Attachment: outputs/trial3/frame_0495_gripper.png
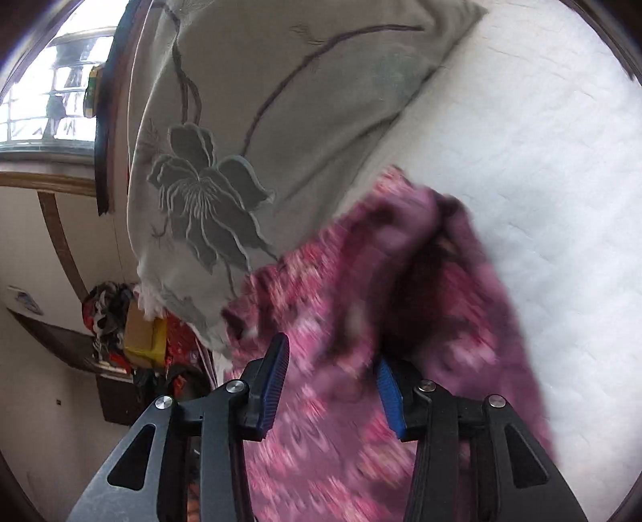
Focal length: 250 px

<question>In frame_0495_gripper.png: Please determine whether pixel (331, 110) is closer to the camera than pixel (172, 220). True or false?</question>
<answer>True</answer>
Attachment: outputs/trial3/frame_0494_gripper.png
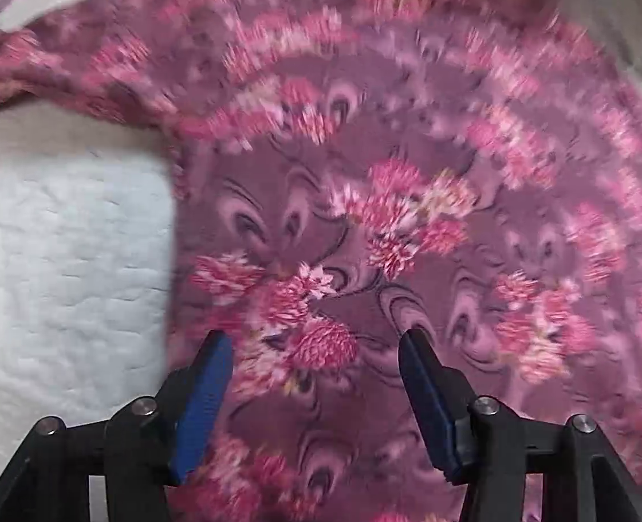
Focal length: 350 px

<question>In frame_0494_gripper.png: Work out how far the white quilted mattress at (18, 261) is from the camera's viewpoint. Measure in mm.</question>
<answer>119 mm.</answer>
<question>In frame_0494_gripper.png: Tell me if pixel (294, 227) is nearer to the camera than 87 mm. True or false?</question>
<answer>False</answer>
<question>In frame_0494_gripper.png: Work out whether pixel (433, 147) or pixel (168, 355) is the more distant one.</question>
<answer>Pixel (433, 147) is farther.</answer>
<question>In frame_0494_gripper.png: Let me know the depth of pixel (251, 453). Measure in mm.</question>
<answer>Its depth is about 113 mm.</answer>
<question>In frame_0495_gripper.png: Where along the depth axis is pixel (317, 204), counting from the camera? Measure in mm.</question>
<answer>It's about 202 mm away.</answer>
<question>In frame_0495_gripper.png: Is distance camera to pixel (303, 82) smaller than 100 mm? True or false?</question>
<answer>False</answer>
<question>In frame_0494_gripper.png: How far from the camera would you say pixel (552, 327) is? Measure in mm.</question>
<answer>134 mm or so.</answer>
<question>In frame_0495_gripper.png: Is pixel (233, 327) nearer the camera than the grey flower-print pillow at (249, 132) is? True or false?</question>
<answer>False</answer>
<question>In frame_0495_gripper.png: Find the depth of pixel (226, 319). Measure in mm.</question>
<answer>Looks like 293 mm.</answer>
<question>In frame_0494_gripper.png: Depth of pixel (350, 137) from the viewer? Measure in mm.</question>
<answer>It's roughly 145 mm from the lens.</answer>
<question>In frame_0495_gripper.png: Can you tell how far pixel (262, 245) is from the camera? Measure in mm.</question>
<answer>Roughly 239 mm.</answer>
